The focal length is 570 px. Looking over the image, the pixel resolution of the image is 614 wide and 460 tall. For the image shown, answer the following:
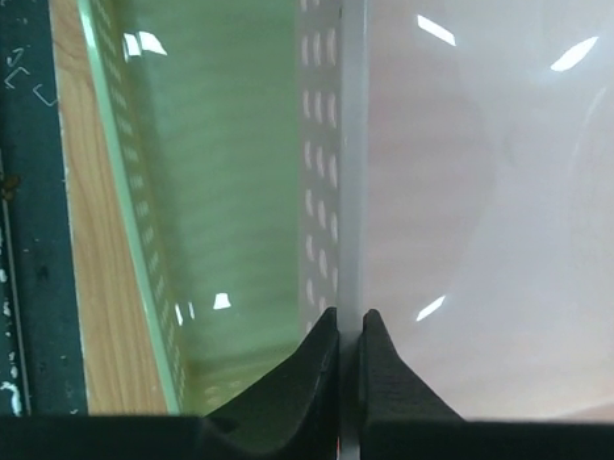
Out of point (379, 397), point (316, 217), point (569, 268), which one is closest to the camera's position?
point (379, 397)

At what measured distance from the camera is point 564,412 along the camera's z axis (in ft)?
0.858

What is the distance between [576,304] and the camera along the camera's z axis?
24.5cm

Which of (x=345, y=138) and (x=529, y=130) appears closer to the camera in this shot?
(x=345, y=138)

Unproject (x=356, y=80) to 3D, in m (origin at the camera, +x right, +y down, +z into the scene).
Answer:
(0.012, -0.033, 0.127)

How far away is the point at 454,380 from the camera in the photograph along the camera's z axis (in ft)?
0.798

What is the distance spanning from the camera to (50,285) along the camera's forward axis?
0.368m

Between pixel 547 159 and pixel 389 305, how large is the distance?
0.088 meters

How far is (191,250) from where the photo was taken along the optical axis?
1.220ft

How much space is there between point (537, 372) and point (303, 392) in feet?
0.656

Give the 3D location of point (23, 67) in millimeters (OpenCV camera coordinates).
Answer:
(-166, -96, 357)

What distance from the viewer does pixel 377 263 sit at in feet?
0.730

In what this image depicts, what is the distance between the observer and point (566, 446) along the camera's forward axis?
3.1cm

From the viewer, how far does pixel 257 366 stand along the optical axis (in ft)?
1.272

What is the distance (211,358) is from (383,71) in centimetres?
24.5

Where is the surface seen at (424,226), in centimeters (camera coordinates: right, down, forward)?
(4.7, -0.1, 22.1)

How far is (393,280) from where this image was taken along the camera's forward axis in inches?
8.85

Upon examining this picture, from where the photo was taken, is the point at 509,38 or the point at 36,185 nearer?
the point at 509,38

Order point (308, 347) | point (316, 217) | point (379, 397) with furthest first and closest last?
point (316, 217), point (308, 347), point (379, 397)

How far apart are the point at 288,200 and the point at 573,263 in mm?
196

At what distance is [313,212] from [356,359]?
0.068 m

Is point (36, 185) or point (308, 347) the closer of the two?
point (308, 347)

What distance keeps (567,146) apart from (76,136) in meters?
0.274
